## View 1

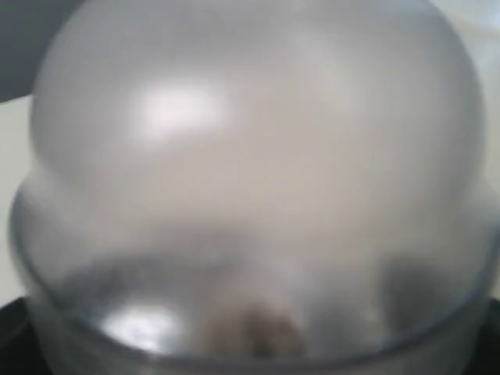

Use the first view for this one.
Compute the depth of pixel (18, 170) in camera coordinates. 0.427 meters.
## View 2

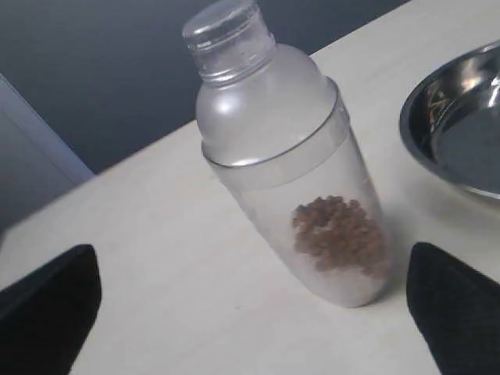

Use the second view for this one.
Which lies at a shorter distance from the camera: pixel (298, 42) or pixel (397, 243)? Pixel (397, 243).
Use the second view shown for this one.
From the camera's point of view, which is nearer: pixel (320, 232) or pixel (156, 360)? Pixel (320, 232).
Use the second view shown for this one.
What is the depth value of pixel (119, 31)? 0.857 meters.
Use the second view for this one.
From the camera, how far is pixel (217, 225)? 0.419 meters.
